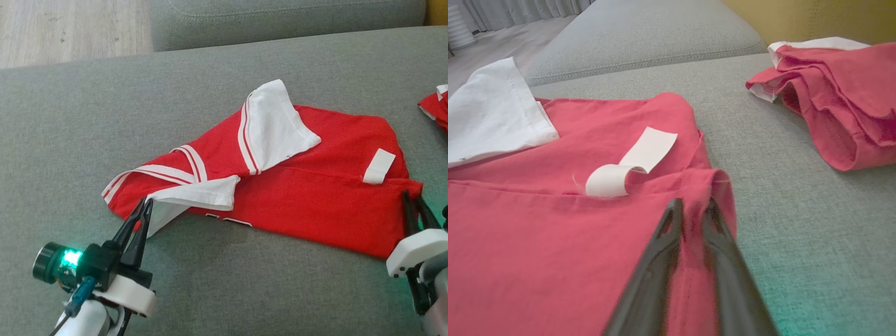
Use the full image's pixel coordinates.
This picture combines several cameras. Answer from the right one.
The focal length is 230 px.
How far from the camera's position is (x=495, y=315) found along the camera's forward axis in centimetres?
10.2

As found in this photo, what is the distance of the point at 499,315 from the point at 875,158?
0.692 feet

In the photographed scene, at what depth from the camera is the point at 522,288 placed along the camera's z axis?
107 millimetres

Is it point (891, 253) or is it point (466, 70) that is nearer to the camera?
point (891, 253)

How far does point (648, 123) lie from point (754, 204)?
0.302ft

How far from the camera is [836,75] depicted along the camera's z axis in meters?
0.143

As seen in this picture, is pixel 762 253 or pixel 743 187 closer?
pixel 762 253

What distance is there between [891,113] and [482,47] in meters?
3.246

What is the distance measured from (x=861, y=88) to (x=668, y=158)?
130 mm

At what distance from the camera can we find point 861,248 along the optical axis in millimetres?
106

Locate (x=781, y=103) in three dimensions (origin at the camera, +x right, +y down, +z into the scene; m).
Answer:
(0.099, -0.058, 0.205)

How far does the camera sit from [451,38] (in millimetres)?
2461

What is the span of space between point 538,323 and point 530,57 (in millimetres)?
2257

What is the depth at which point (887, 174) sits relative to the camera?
0.446ft

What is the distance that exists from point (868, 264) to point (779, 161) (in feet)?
0.252

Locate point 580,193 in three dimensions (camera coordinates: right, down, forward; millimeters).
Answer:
(-53, 15, 137)

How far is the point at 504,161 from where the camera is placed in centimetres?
16.5

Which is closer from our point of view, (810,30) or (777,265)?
(777,265)

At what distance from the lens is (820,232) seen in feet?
0.376

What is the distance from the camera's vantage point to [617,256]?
0.108 meters

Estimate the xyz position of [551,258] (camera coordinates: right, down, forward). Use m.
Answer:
(-0.060, 0.045, 0.115)

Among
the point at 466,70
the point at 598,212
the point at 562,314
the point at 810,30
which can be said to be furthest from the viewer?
the point at 466,70

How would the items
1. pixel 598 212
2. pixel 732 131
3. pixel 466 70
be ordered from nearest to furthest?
1. pixel 598 212
2. pixel 732 131
3. pixel 466 70
